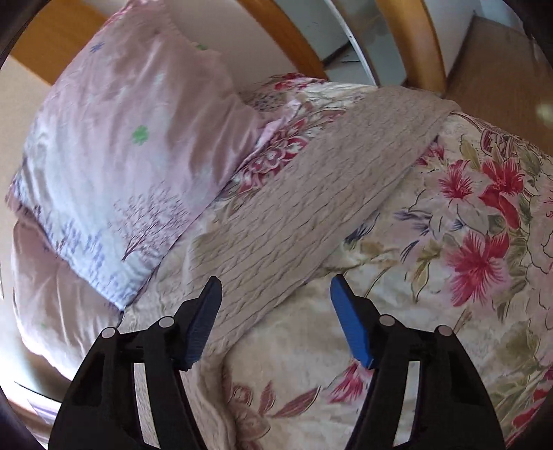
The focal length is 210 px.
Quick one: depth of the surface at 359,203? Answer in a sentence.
The z-distance from the camera to the surface at 359,203 is 142 mm.
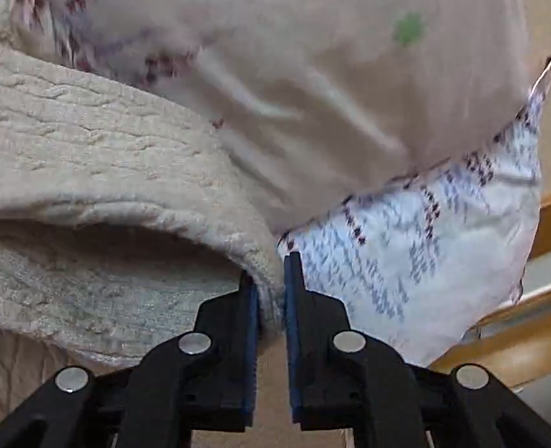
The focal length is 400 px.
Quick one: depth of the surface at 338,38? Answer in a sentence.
The z-distance from the camera to the surface at 338,38 is 209 mm.
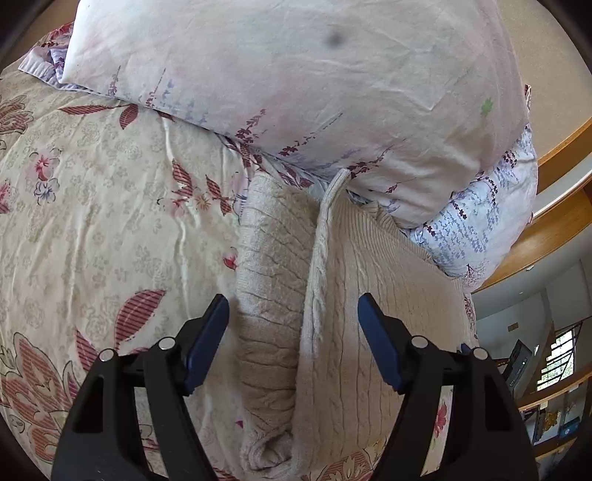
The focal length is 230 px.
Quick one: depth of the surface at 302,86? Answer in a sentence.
The z-distance from the camera to the surface at 302,86 is 114 mm.
